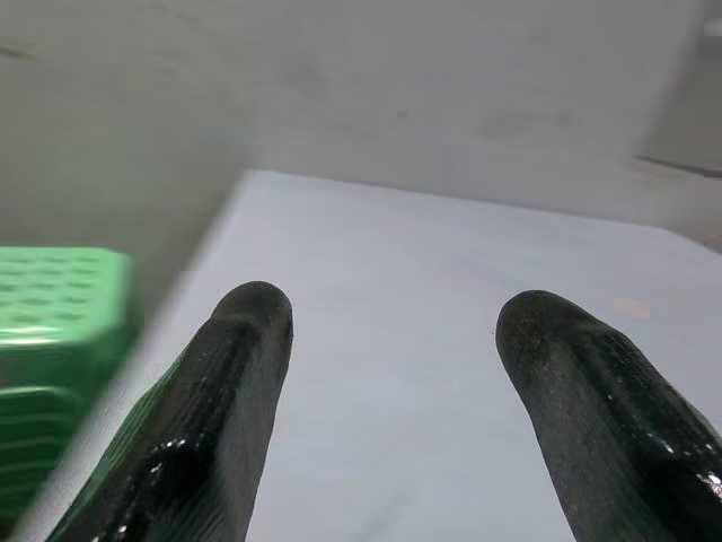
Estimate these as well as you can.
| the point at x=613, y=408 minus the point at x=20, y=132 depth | -0.74 meters. |
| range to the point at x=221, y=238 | 0.45 meters. |
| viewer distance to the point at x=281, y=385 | 0.10 meters. |
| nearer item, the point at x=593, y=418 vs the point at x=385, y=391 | The point at x=593, y=418. |
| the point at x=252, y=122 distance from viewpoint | 0.82 meters. |
